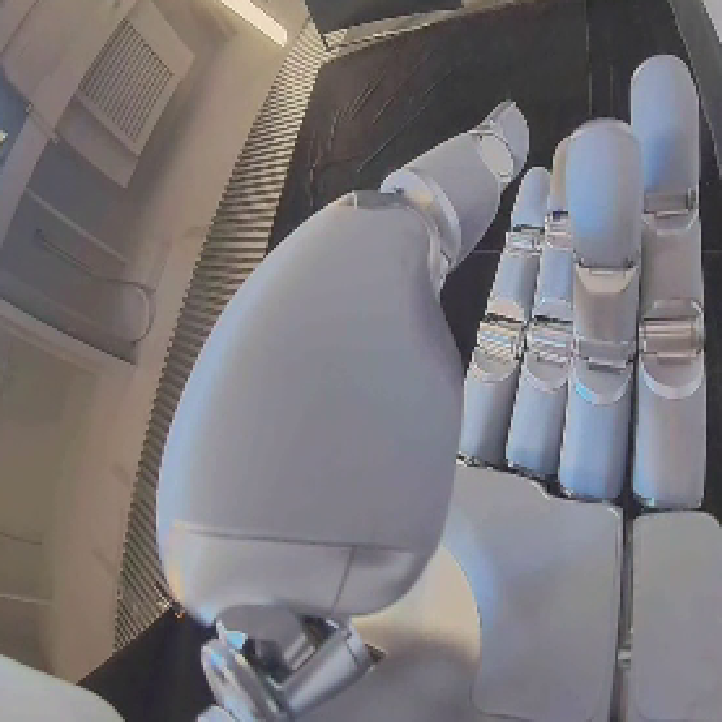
need distance the spot at pixel (261, 61) to the spot at pixel (692, 37)
Use metres. Format: JSON Answer: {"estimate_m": 2.19}
Guess how far the spot at pixel (136, 212) is from the lens. Use metres. Format: JSON Answer: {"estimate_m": 1.53}
How much distance separates the camera from the spot at pixel (277, 11)? Use metres. Format: JSON Answer: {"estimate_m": 1.84}
Depth comparison between the spot at pixel (248, 71) and the spot at pixel (288, 126): which is farther? Format: JSON Answer: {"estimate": "spot at pixel (248, 71)"}
How far does the camera sit from the spot at pixel (692, 37)? Use metres. Format: JSON Answer: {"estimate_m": 0.16}
